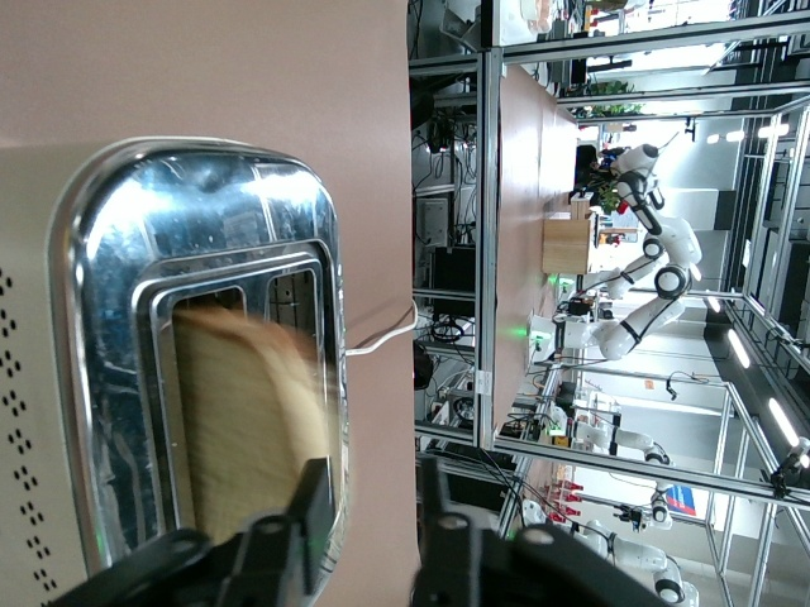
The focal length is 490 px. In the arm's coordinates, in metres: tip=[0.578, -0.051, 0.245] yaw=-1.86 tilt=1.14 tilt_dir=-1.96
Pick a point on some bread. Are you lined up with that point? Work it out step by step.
Bread: at (246, 424)
Going straight down, the gripper lands: left of the image
Gap right in the image ≈ -0.008 m, after correcting for the viewing angle (in raw pixels, the point is right of the landing spot)
Gap up in the image ≈ 0.016 m
Image right, in the arm's axes = (cos(yaw), sin(yaw)) = (cos(-1.86), sin(-1.86)) = (-0.285, -0.958)
Image up, in the arm's axes = (-sin(yaw), cos(yaw)) = (0.958, -0.285)
Move = gap right × image right + gap up × image up = -0.008 × (-0.285, -0.958) + 0.016 × (0.958, -0.285) = (0.018, 0.003) m
New position = tip + move = (0.578, -0.051) + (0.018, 0.003) = (0.596, -0.048) m
Length of the move = √(0.018² + 0.003²) = 0.018 m
Lined up (within 0.02 m)? 0.018 < 0.02, so yes
